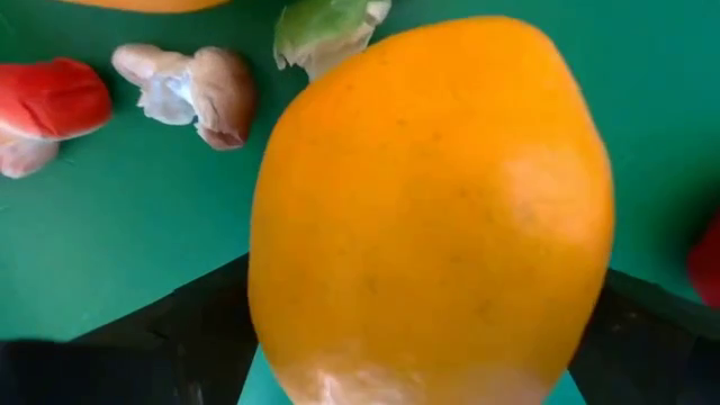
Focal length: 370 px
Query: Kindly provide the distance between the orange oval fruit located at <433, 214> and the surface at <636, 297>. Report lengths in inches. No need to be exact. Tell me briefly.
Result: Estimated: 2 inches.
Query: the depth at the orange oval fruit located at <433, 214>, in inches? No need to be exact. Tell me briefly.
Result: Roughly 2 inches from the viewpoint.
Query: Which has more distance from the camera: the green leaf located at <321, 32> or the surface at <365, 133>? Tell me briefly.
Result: The green leaf located at <321, 32>, by depth.
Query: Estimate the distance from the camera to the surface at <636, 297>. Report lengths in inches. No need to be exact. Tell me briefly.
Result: Approximately 3 inches.
